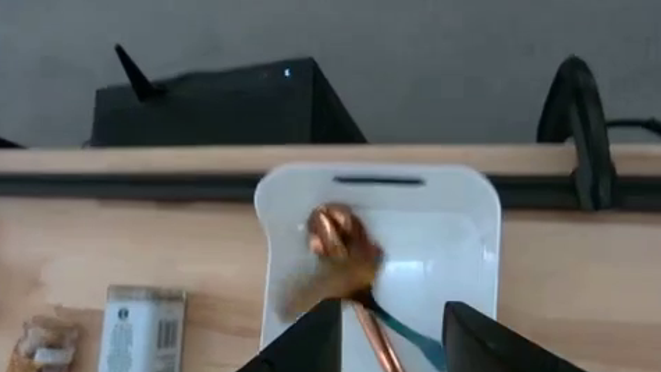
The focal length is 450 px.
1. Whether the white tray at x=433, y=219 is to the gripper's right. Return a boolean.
True
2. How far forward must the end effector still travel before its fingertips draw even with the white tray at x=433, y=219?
Around 0.204 metres to go.
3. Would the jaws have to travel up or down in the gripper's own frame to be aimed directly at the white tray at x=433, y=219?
It's down.
